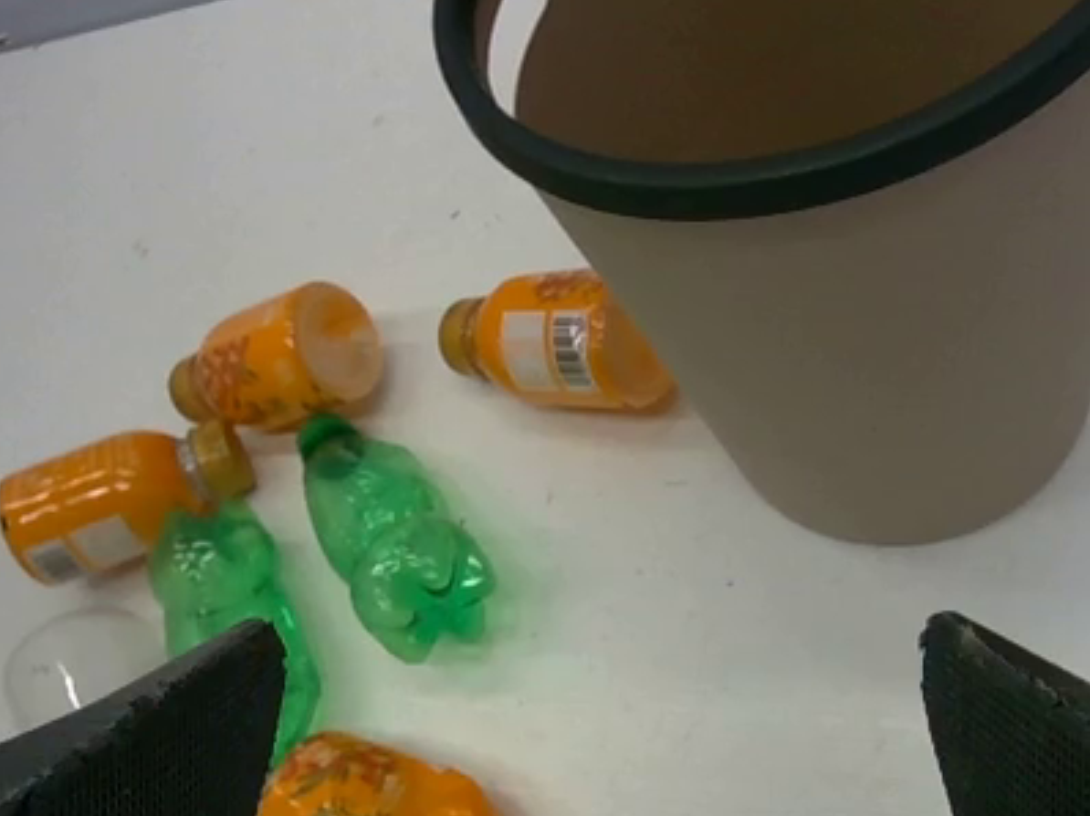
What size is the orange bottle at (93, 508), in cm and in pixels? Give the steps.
Actual span ≈ 12.2 cm
Opposite edges: (5, 542), (244, 453)
Span in the image = √((244 − 5)² + (542 − 453)²) = 255 px
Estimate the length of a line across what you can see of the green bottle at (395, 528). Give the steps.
Actual span ≈ 6.2 cm
Opposite edges: (330, 563), (444, 504)
Span in the image = √((444 − 330)² + (563 − 504)²) = 128 px
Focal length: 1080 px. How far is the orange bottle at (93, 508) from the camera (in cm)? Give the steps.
Depth = focal length × actual span / span in the image = 1080 × 12.2 / 255 = 51.7 cm
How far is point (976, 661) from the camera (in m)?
0.13
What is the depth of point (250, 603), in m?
0.49
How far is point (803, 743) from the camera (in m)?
0.42
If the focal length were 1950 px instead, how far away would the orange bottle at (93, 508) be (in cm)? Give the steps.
Depth = focal length × actual span / span in the image = 1950 × 12.2 / 255 = 93.3 cm
